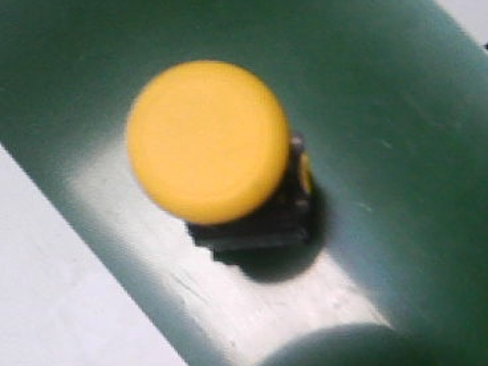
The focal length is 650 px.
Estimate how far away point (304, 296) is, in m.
0.218
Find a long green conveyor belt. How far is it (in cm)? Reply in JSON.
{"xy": [482, 249], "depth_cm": 21.6}
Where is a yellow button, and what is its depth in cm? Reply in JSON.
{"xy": [207, 127], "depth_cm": 14.2}
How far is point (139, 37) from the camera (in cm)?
23.5
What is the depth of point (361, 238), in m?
0.219
